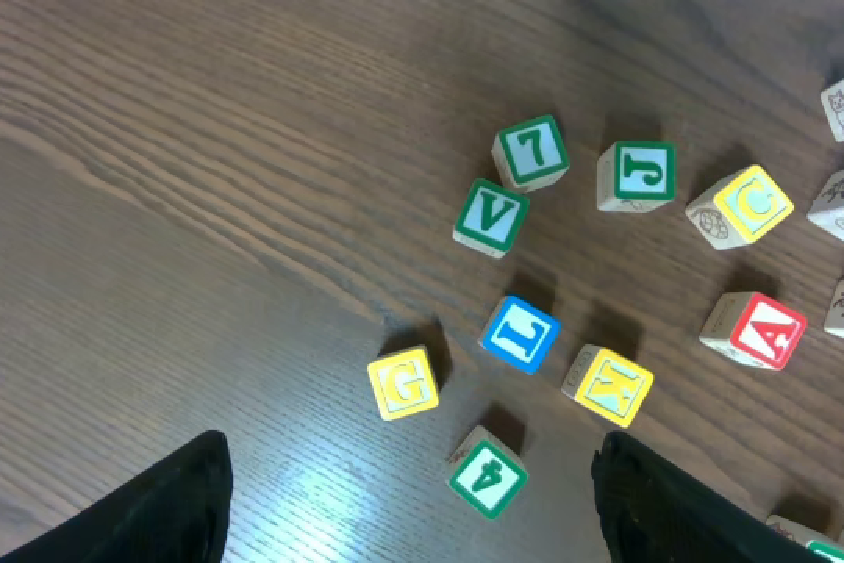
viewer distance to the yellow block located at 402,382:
25.5 cm.
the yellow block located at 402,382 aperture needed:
3.1 cm.
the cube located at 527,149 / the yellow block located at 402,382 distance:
13.4 cm.
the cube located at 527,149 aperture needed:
3.5 cm.
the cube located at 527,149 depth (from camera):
25.8 cm.
